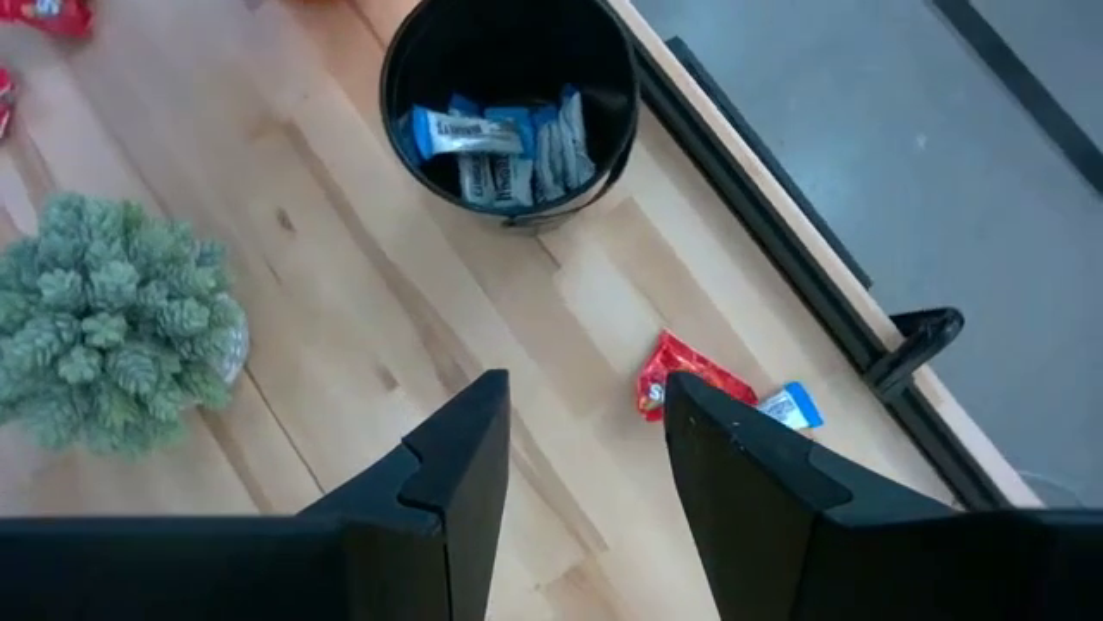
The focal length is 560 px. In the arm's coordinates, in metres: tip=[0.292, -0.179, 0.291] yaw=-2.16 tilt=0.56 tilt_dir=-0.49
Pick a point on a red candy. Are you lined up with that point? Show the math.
Red candy: pixel (652, 388)
Going straight down, the gripper lands at: (589, 414)
Error right in the image ≈ 0.043 m
Error up in the image ≈ 0.017 m
Image right, in the arm's axes = (cos(yaw), sin(yaw)) = (cos(-2.16), sin(-2.16)) = (-0.556, -0.831)
Image up, in the arm's axes = (-sin(yaw), cos(yaw)) = (0.831, -0.556)
Move = error right × image right + error up × image up = 0.043 × (-0.556, -0.831) + 0.017 × (0.831, -0.556) = (-0.010, -0.045) m
Target = tip + move = (0.292, -0.179) + (-0.010, -0.045) = (0.282, -0.224) m
Distance to move = √((-0.010)² + (-0.045)²) = 0.046 m
Lined up (within 0.02 m)? 0.046 ≥ 0.02, so no
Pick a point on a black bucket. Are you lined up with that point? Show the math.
Black bucket: pixel (495, 50)
Going straight down, the gripper lands at: (589, 414)
Error right in the image ≈ -0.061 m
Error up in the image ≈ 0.241 m
Image right, in the arm's axes = (cos(yaw), sin(yaw)) = (cos(-2.16), sin(-2.16)) = (-0.556, -0.831)
Image up, in the arm's axes = (-sin(yaw), cos(yaw)) = (0.831, -0.556)
Move = error right × image right + error up × image up = -0.061 × (-0.556, -0.831) + 0.241 × (0.831, -0.556) = (0.234, -0.083) m
Target = tip + move = (0.292, -0.179) + (0.234, -0.083) = (0.526, -0.262) m
Distance to move = √(0.234² + (-0.083)²) = 0.248 m
Lined up (within 0.02 m)? 0.248 ≥ 0.02, so no
